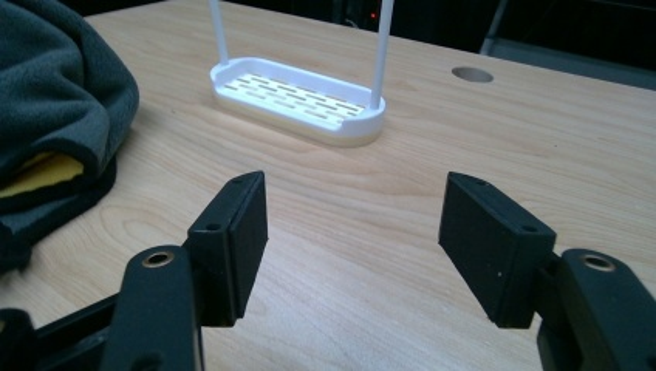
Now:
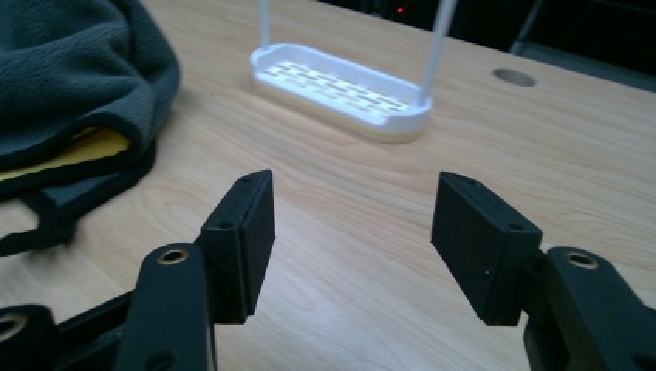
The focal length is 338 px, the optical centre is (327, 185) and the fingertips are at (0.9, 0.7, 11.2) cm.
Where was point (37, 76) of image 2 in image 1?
out of view
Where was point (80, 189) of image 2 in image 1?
[35, 215]
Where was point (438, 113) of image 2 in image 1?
[397, 114]
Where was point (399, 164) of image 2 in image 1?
[356, 167]
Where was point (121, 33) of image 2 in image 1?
[72, 59]
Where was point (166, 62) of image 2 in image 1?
[122, 84]
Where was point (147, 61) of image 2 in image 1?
[102, 84]
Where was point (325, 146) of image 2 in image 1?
[285, 154]
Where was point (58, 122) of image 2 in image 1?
[6, 151]
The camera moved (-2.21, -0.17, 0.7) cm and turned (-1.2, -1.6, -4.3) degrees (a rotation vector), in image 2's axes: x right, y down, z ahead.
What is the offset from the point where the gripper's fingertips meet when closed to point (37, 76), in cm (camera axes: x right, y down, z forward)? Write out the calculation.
In image 1: out of view, so can't triangulate
Depth ≈ 18.2 cm
Right of the camera ≈ -15.8 cm
Down from the camera ≈ -5.9 cm
Offset = (right, down, depth) - fingertips = (-15.8, -5.9, 18.2) - (0.9, 0.7, 11.2) = (-16.7, -6.6, 7.0) cm
Is that point where the fingertips would close? no
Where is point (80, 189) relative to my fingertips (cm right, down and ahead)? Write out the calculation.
In image 1: (35, 215)
Lens distortion: small
Without the rotation = (35, 215) rotated by (1.2, 1.6, 4.3) degrees = (50, 186)
Disparity in x = 50 - 80 = -30 px
Pixels from centre = 50 - 327 = -277 px
Depth = (focal length · move right - pixels from centre · move ahead) / disparity = (338 · (-2.21) - (-277) · 0.7) / (-30) = (-746.98 - (-193.9)) / (-30) = -553.08 / (-30) = 18.4 cm
Right of the camera ≈ -13.6 cm
Down from the camera ≈ 0.2 cm
Offset = (right, down, depth) - fingertips = (-13.6, 0.2, 18.4) - (0.9, 0.7, 11.2) = (-14.5, -0.5, 7.2) cm
Is that point where the fingertips would close? no
